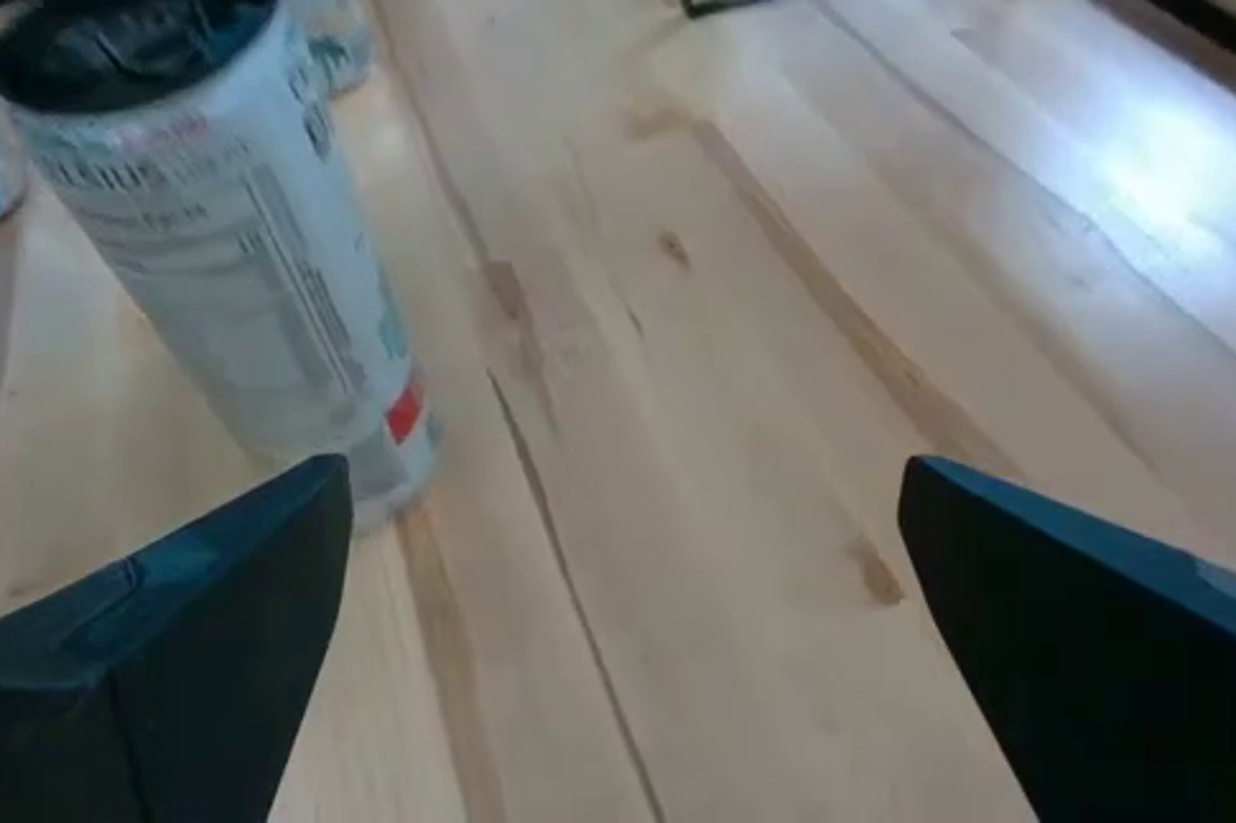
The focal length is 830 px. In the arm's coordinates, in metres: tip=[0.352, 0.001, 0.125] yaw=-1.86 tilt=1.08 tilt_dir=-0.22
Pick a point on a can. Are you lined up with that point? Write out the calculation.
Can: pixel (156, 80)
Where the gripper would land if it went straight down: (681, 777)
Gap right in the image: about -0.081 m
Gap up in the image: about 0.076 m
Image right, in the arm's axes = (cos(yaw), sin(yaw)) = (cos(-1.86), sin(-1.86)) = (-0.285, -0.958)
Image up, in the arm's axes = (-sin(yaw), cos(yaw)) = (0.958, -0.285)
Move = gap right * image right + gap up * image up = -0.081 * (-0.285, -0.958) + 0.076 * (0.958, -0.285) = (0.096, 0.056) m
Target = tip + move = (0.352, 0.001) + (0.096, 0.056) = (0.448, 0.057) m
Distance to move = sqrt(0.096^2 + 0.056^2) = 0.111 m
Lined up (within 0.02 m)? 0.111 >= 0.02, so no
